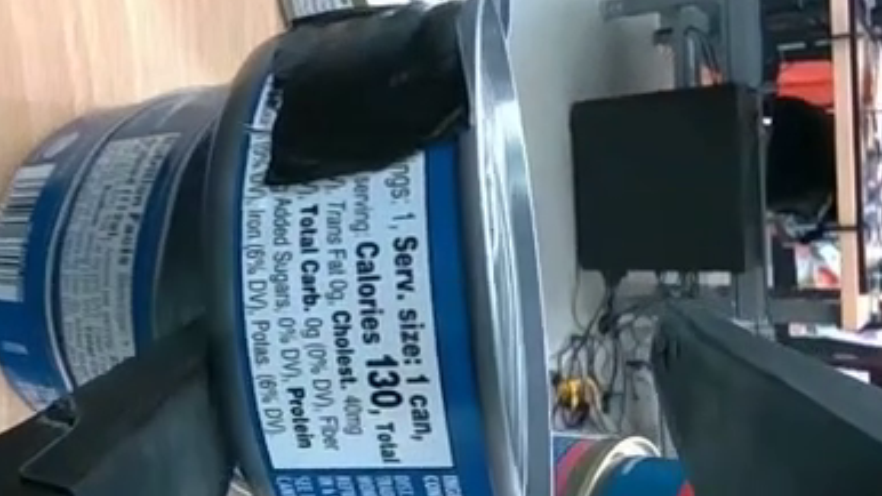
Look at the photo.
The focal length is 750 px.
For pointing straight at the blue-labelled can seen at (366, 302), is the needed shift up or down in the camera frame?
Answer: up
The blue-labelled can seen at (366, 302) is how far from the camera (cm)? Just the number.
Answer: 8.7
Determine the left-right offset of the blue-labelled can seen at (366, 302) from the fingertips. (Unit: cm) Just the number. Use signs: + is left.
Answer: +1.4
